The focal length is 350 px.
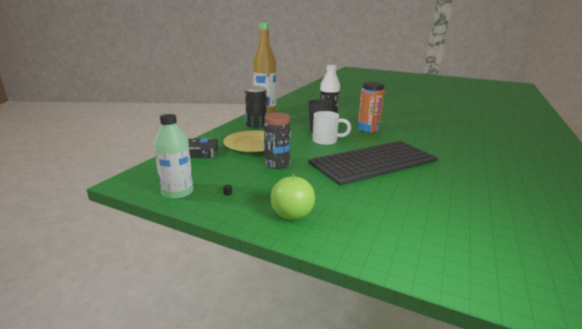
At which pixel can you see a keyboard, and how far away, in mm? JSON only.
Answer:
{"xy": [370, 162], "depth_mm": 841}

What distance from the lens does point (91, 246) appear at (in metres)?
1.813

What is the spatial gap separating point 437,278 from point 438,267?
24 mm

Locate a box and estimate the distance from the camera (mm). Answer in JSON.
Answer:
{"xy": [203, 147], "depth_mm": 869}

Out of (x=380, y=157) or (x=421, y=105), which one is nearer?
(x=380, y=157)

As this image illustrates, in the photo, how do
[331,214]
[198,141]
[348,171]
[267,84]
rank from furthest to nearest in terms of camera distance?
[267,84] > [198,141] > [348,171] > [331,214]

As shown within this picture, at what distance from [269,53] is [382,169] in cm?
55.3

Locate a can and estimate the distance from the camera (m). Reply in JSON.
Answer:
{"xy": [255, 106], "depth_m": 1.054}

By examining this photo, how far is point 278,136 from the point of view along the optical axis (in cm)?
78.8

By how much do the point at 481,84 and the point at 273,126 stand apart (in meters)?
1.474

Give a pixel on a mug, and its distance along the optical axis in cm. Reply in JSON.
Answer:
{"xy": [328, 127], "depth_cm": 96.1}

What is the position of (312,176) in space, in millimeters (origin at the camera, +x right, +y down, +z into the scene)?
(50, 28, 796)

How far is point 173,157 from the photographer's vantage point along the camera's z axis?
660 millimetres

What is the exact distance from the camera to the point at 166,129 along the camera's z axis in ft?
2.138

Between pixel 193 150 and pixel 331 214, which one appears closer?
pixel 331 214

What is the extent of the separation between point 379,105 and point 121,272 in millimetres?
1404

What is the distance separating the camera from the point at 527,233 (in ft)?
2.014

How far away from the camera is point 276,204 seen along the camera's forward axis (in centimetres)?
60.7

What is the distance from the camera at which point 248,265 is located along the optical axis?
5.615 feet

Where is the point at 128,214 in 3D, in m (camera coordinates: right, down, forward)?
(-0.975, 0.301, 2.088)

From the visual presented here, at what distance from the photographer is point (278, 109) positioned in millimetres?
1294
